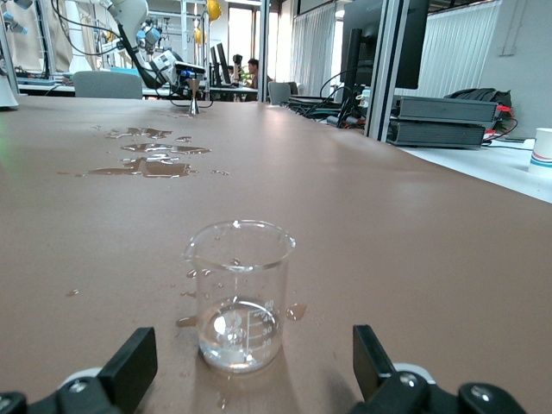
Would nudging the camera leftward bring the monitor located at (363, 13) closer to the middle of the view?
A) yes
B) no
B
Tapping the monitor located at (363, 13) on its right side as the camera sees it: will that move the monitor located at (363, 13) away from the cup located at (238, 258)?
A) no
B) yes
A
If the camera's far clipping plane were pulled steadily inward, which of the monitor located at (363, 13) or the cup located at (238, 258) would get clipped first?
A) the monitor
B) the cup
A
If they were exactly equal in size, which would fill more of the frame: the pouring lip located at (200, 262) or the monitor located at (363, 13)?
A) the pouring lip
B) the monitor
A
